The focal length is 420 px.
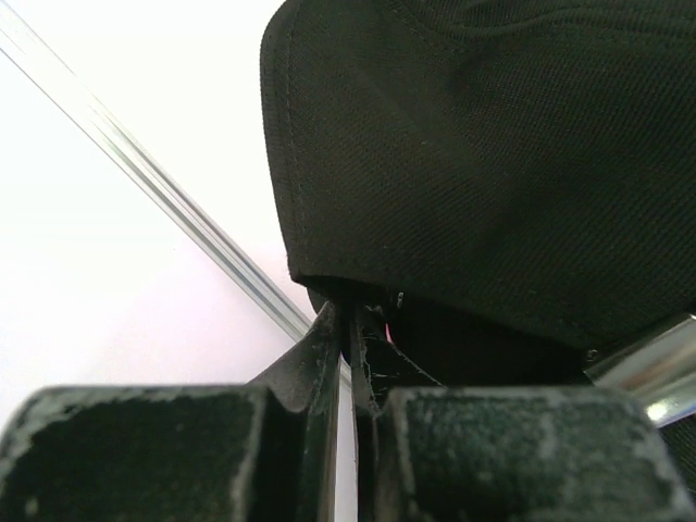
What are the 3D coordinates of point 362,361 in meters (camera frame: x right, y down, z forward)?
(0.003, 0.022, 0.093)

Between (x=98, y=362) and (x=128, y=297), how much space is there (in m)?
0.088

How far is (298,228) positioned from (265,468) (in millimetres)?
85

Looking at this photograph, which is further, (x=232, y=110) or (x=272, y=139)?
(x=232, y=110)

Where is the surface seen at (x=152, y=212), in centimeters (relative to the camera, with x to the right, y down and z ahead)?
(-26.9, -6.7, 57.2)

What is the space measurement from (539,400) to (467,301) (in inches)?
2.76

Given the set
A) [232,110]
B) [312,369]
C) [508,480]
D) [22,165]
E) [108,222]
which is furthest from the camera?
[232,110]

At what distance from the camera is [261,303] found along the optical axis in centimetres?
67.8

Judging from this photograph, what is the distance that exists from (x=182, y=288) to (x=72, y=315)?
0.155 meters

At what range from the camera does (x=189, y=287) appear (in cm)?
56.6

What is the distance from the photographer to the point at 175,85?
530mm

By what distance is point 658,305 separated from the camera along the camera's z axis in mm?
92

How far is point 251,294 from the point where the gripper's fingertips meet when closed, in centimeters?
54.2

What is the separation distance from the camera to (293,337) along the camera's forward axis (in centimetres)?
71.4

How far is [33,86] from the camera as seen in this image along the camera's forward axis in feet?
1.634

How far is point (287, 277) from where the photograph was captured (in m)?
0.683

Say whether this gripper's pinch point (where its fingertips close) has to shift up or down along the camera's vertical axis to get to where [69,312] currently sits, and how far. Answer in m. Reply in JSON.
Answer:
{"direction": "down", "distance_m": 0.031}

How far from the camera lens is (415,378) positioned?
83mm

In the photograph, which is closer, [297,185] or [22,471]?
[22,471]

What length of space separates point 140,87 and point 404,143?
0.536 m

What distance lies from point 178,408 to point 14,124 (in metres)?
0.569

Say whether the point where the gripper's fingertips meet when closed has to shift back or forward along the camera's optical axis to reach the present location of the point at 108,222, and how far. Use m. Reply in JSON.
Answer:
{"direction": "forward", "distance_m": 0.349}

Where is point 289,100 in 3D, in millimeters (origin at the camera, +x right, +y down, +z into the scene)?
(-18, -48, 125)

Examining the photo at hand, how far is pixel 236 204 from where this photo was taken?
0.616m

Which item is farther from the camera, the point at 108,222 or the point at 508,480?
the point at 108,222

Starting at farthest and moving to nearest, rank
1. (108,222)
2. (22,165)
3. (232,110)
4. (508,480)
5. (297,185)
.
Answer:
1. (232,110)
2. (108,222)
3. (22,165)
4. (297,185)
5. (508,480)

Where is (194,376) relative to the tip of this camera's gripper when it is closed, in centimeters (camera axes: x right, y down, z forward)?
(-18.4, 11.8, 35.1)
